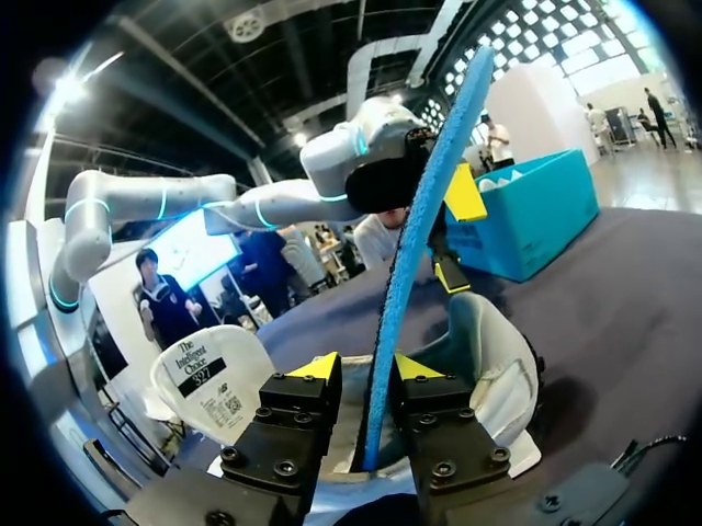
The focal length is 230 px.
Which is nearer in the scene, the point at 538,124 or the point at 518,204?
the point at 518,204

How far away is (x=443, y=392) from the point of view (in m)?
0.073

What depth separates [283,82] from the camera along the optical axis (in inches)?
145.52

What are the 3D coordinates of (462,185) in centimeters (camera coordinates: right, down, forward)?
(6.2, -5.5, 13.5)

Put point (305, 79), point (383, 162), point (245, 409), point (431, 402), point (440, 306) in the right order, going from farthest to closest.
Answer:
point (305, 79)
point (440, 306)
point (383, 162)
point (245, 409)
point (431, 402)

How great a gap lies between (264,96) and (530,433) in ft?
19.921

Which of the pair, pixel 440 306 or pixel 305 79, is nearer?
pixel 440 306

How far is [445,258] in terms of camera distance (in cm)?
22.2

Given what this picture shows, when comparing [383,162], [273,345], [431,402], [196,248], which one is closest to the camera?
[431,402]

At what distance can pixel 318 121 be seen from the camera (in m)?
5.500

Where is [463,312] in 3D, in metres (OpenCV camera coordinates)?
(0.051, 0.023, 0.113)

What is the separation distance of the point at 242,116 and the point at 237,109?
0.359 m

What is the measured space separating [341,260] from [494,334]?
4143 millimetres

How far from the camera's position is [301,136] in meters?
5.715

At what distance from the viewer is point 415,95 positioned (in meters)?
5.479

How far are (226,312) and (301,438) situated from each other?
3.701m

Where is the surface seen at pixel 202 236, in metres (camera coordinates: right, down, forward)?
(-1.483, -0.301, 1.694)

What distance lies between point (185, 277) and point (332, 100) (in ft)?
18.919

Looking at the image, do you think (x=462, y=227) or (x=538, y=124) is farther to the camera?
(x=538, y=124)

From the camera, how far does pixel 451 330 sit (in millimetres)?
127

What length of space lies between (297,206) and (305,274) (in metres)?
3.004

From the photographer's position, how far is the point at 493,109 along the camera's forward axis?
4.091 m

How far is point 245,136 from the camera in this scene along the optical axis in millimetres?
4709
